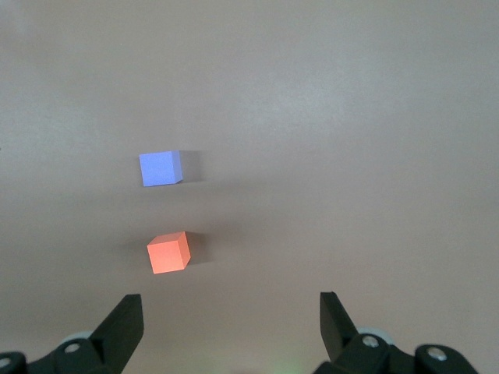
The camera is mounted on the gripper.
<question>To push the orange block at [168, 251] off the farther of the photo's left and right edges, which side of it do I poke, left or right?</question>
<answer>left</answer>
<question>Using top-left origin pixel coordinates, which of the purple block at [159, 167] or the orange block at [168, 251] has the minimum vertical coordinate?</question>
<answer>the purple block</answer>
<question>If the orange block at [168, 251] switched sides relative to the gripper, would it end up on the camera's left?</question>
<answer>no</answer>
